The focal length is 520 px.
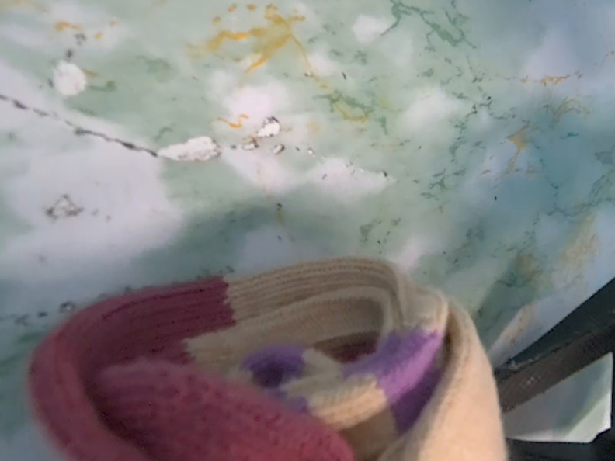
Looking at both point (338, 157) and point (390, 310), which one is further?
point (338, 157)

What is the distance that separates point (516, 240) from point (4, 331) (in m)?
0.133

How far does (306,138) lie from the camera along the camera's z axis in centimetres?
11.9

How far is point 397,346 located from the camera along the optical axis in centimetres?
8.2

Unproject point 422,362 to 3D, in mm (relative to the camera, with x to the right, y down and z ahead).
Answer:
(19, 20, 80)

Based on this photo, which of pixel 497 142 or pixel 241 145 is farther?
pixel 497 142

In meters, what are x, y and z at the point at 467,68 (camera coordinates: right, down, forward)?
(0.047, -0.044, 0.147)

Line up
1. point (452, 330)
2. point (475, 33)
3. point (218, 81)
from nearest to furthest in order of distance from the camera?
point (452, 330) < point (218, 81) < point (475, 33)

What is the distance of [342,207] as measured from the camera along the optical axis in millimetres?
123

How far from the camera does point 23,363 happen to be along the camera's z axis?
0.091m

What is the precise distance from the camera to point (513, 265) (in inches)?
6.16

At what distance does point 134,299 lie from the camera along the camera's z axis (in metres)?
0.097

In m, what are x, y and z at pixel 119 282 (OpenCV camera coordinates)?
(-0.032, 0.008, 0.098)

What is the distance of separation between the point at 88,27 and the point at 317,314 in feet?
0.202

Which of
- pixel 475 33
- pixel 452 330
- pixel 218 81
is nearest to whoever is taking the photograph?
pixel 452 330

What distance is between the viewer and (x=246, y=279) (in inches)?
4.19

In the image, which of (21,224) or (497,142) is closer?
(21,224)

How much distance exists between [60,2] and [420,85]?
0.083m

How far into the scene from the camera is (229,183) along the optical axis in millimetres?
109

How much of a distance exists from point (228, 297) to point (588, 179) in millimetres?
145

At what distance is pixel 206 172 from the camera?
0.106 metres

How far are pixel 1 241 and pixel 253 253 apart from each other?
4.3cm
